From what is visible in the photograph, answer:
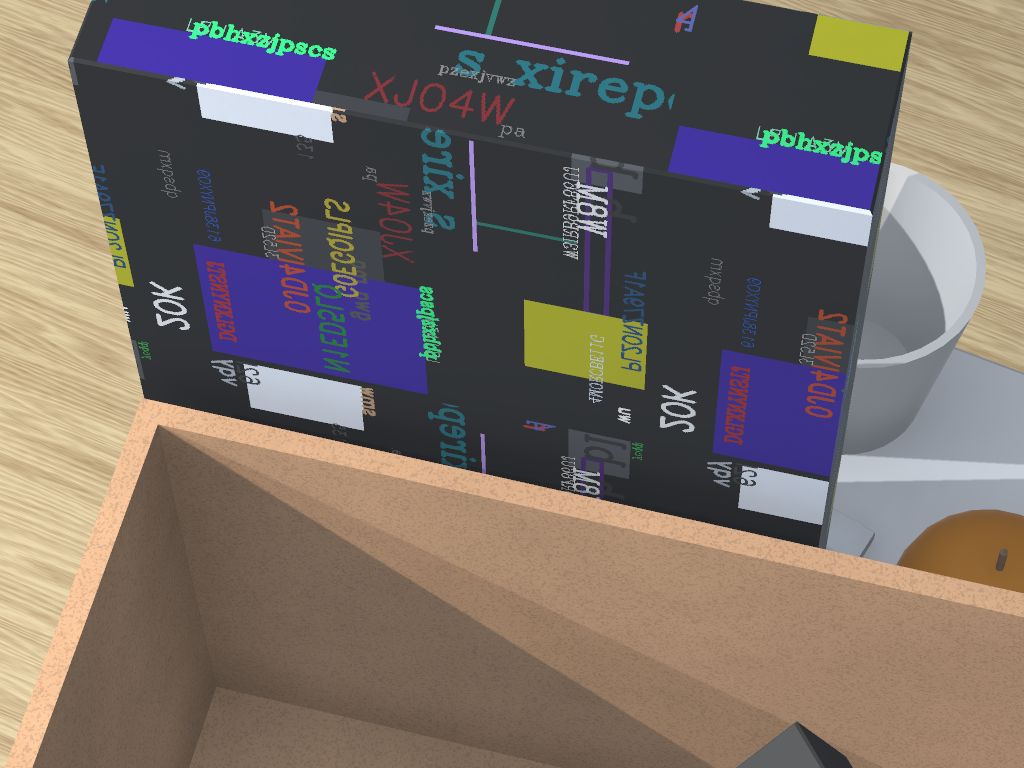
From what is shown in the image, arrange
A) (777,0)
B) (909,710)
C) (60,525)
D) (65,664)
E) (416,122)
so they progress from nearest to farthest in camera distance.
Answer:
(416,122) < (65,664) < (909,710) < (60,525) < (777,0)

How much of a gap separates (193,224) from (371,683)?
21.7cm

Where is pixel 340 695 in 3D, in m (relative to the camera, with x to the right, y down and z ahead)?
(-0.053, 0.097, 0.946)

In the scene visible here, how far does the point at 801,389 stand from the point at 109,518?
18.8 cm

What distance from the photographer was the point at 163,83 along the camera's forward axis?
0.71m

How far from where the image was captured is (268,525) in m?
0.86

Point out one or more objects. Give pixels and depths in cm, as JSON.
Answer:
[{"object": "box", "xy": [507, 232], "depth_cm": 73.2}]

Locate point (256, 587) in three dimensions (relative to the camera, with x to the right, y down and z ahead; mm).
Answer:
(-75, 60, 894)

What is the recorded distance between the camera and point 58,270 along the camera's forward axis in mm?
2001

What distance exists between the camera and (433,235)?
2.431 feet

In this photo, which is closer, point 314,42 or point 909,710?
point 314,42

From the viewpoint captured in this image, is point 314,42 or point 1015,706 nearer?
point 314,42

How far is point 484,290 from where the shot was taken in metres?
0.76

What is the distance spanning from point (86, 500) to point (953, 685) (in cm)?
114.8

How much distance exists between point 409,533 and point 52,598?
1.07 metres

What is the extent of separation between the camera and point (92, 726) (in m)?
0.82

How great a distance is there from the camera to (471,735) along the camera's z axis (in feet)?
3.10

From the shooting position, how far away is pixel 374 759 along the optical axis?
3.123 ft
